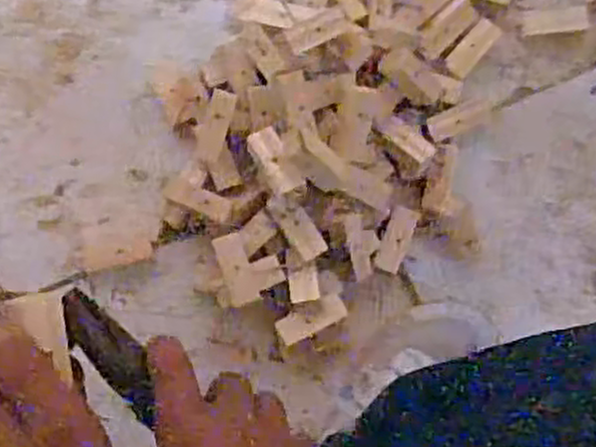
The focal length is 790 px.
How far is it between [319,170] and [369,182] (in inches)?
1.74

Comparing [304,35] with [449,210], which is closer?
[304,35]

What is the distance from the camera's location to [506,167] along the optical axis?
655 millimetres

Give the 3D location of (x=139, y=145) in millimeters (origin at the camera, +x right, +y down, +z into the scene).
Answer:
(-126, -62, 620)

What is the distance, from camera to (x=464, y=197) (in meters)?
0.64

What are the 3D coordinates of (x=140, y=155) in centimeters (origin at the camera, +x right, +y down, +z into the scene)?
(-12.5, -5.4, 61.8)

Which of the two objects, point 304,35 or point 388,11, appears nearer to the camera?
point 304,35

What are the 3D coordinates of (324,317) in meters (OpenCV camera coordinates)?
(0.018, 0.067, 0.575)

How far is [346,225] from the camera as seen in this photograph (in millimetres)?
596

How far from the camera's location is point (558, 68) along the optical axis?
26.33 inches

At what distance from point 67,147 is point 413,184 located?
0.893 feet

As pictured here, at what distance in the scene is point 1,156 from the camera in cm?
61.0

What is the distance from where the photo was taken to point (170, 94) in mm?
627

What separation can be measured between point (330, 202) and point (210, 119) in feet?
0.35

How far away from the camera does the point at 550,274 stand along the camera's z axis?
25.30 inches

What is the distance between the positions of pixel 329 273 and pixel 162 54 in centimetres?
22.3

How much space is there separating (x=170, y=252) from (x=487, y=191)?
0.26m

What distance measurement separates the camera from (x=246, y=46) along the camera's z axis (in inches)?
22.97

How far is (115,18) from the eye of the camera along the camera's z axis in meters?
0.64

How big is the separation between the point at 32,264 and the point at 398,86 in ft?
1.02
